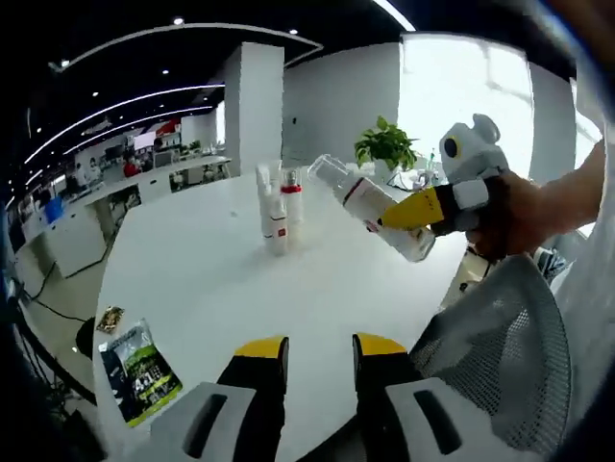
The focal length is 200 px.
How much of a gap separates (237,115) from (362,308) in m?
2.802

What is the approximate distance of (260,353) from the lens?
0.085m

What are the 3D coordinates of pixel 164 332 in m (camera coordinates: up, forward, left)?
(-0.132, 0.215, 0.225)

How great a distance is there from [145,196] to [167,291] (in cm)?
209.8

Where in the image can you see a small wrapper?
(112, 319)

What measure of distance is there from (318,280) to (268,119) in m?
2.845

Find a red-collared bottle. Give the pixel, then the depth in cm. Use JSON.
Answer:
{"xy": [291, 201], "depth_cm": 40.6}

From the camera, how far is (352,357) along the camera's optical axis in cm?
22.2

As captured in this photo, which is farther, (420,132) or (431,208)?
(420,132)

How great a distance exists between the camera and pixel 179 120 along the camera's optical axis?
413.1 cm

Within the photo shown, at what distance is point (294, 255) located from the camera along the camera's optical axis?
0.413 m

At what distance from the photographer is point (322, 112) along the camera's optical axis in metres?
2.756

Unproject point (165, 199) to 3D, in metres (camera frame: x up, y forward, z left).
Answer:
(0.208, 0.765, 0.730)

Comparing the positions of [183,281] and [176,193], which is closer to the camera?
[183,281]

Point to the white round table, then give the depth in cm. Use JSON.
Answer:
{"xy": [191, 278], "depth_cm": 32.7}

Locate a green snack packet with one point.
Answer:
(138, 372)

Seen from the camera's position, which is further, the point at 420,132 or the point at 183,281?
the point at 420,132

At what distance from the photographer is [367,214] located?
0.492 ft

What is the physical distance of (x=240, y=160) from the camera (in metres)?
2.450

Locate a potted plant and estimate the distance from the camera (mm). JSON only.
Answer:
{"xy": [383, 149], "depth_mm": 1000}

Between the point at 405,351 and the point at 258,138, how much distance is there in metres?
2.955

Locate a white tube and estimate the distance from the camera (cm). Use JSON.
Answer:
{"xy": [264, 209], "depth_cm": 37.8}

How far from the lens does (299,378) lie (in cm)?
19.4
